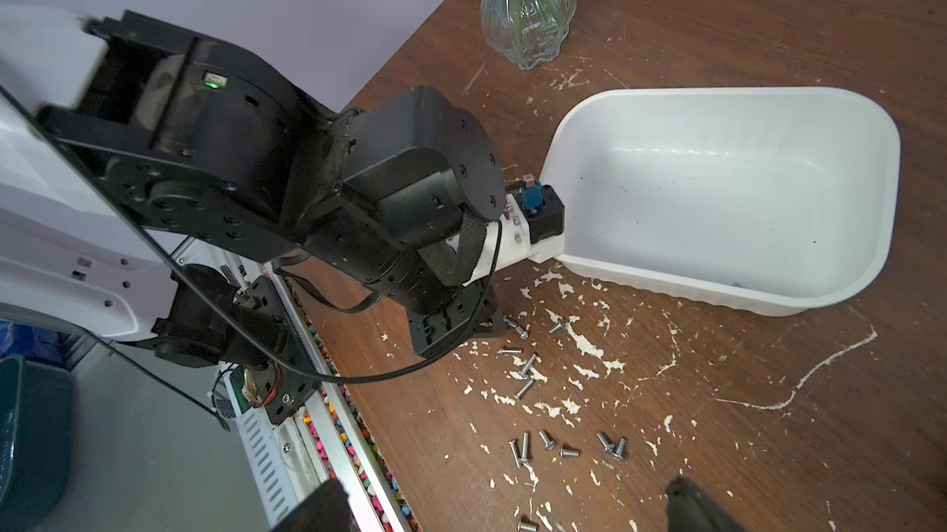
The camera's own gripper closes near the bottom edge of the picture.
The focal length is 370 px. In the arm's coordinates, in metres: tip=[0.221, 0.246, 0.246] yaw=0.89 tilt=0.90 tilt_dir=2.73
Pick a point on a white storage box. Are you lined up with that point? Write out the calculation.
White storage box: pixel (725, 192)
Where the gripper would land, going straight down: (598, 471)
Gap right in the image ≈ 0.135 m
Gap up in the image ≈ 0.220 m
Image right, in the arm's axes = (cos(yaw), sin(yaw)) = (cos(0.89), sin(0.89)) = (0.629, 0.777)
Image up, in the arm's axes = (-sin(yaw), cos(yaw)) = (-0.777, 0.629)
Move = gap right × image right + gap up × image up = 0.135 × (0.629, 0.777) + 0.220 × (-0.777, 0.629) = (-0.086, 0.243) m
Goal = tip + move = (0.221, 0.246) + (-0.086, 0.243) = (0.135, 0.489) m
Distance to move = √((-0.086)² + 0.243²) = 0.258 m
Lined up (within 0.02 m)? 0.258 ≥ 0.02, so no
